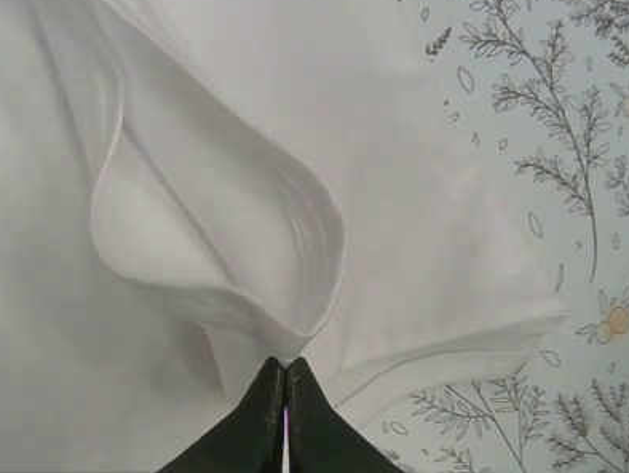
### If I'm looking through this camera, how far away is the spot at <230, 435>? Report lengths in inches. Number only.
3.7

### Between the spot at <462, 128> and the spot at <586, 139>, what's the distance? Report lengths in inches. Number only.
2.4

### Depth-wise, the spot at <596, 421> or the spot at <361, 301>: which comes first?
spot at <361, 301>

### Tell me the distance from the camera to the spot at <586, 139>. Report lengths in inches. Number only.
10.8

